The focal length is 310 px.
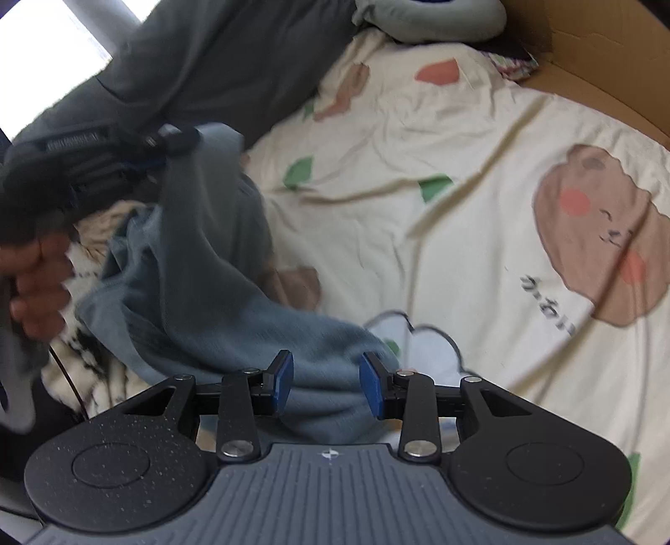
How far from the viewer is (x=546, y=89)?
1.217 feet

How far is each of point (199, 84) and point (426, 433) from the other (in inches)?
26.52

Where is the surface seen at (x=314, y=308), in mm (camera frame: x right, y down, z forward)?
(-18, 28, 338)

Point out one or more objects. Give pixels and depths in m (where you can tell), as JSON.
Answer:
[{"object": "bed sheet", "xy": [481, 201], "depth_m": 0.307}, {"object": "jeans", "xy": [201, 268]}]

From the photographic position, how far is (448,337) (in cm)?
25.7

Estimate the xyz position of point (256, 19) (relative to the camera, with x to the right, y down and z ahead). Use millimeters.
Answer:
(-146, -519, 438)

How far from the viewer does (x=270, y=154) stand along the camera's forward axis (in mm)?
544

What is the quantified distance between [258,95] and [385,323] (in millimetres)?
526

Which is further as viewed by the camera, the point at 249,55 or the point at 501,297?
the point at 249,55

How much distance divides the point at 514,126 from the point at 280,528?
17.72 inches

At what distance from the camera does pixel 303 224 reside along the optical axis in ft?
1.357

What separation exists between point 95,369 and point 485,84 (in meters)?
0.768

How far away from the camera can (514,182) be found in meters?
0.297

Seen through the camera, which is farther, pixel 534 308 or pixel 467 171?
pixel 467 171

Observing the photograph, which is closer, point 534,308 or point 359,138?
point 534,308

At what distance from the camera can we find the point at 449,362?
0.802 feet

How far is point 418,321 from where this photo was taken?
0.907 ft

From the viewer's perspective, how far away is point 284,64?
511 millimetres
